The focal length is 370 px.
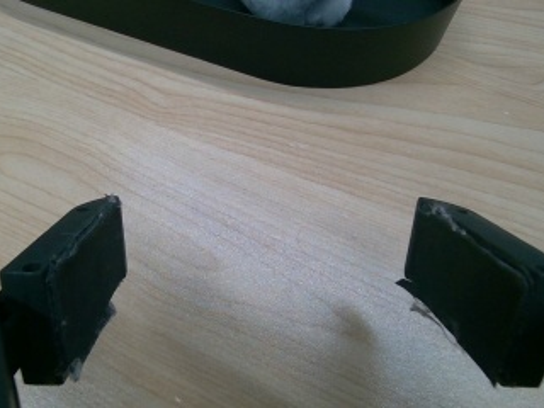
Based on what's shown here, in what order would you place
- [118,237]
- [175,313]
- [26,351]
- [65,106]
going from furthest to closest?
[65,106]
[175,313]
[118,237]
[26,351]

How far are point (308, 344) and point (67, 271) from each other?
7.4 cm

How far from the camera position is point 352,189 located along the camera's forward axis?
0.146m

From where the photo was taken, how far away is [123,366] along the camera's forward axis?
103mm

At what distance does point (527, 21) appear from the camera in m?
0.222

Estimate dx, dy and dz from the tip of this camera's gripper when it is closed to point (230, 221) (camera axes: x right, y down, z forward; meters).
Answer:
(-0.013, 0.000, 0.020)

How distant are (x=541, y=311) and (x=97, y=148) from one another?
0.484 ft

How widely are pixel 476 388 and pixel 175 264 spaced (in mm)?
97

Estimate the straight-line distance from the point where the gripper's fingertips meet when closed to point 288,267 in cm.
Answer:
2.1

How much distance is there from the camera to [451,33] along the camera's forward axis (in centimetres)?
21.0

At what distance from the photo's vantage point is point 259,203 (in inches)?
5.45

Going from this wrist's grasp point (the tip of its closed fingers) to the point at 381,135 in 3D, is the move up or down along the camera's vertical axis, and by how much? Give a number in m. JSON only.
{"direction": "up", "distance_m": 0.036}

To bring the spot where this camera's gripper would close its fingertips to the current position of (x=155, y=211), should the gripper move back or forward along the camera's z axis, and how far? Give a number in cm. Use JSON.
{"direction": "forward", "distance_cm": 2.0}

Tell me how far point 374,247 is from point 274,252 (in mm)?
35

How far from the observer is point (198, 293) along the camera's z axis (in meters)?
0.117

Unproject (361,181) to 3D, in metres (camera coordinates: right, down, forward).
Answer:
(0.034, -0.009, 0.148)

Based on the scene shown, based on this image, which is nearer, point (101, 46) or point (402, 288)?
point (402, 288)

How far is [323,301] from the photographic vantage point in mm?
120

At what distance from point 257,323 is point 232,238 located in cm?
3.1

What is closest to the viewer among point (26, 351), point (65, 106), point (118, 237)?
point (26, 351)

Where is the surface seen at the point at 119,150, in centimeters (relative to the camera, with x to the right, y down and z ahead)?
(-6.3, -2.2, 14.7)

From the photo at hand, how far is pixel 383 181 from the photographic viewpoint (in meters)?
0.149

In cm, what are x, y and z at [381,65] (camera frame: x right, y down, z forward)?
(4.9, -6.3, 17.4)

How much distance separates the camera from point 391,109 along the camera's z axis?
172 millimetres

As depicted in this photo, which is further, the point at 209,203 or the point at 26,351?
the point at 209,203

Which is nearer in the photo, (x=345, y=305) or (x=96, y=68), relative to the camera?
(x=345, y=305)
